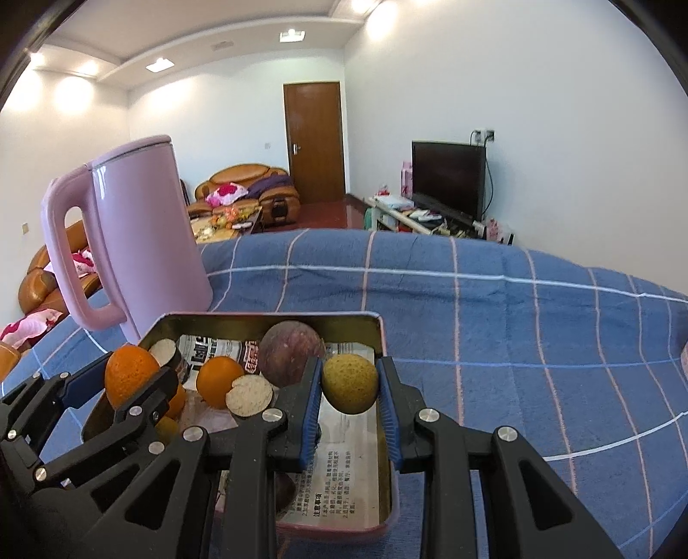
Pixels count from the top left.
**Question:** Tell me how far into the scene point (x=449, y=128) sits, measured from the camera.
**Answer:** 4.9ft

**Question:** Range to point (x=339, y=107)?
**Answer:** 11.1ft

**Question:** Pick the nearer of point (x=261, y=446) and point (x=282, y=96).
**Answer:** point (x=261, y=446)

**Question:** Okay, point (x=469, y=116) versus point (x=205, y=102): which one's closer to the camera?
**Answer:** point (x=469, y=116)

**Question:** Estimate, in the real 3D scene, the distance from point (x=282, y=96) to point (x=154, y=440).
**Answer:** 14.3ft

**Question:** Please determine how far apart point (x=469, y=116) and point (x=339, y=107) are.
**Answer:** 9.6ft

